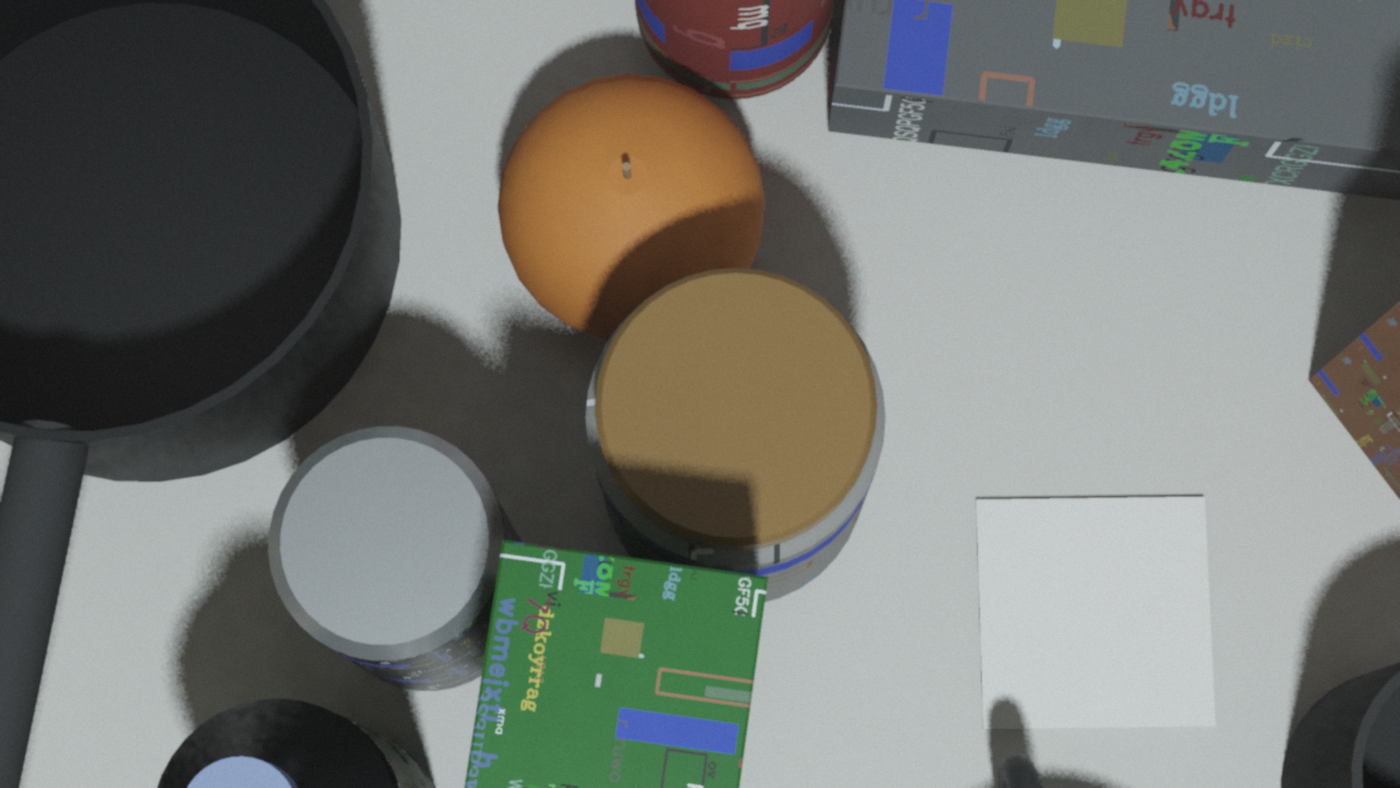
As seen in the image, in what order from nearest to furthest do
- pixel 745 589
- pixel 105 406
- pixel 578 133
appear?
pixel 745 589
pixel 578 133
pixel 105 406

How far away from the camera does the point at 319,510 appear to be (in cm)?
74.3

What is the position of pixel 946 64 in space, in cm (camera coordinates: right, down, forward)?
(7.7, -10.3, 83.7)

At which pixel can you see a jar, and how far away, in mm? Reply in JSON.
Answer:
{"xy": [736, 427], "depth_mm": 735}

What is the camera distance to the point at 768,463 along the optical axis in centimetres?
73.3

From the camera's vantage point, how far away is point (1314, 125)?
32.79 inches

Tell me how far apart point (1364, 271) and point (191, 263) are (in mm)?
386

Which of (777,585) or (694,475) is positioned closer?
(694,475)

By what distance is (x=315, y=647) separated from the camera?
0.858 m

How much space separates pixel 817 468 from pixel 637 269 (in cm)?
10.8

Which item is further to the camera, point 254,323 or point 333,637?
point 254,323

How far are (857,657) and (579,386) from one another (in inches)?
4.97

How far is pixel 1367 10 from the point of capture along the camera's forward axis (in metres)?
0.840

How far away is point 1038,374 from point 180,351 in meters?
0.280

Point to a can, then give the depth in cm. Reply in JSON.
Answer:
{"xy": [392, 555], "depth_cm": 74.0}

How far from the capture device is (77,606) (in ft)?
2.824

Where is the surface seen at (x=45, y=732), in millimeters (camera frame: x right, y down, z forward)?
(-209, 108, 853)

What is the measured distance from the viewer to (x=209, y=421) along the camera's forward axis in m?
0.791

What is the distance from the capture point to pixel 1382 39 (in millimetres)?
838
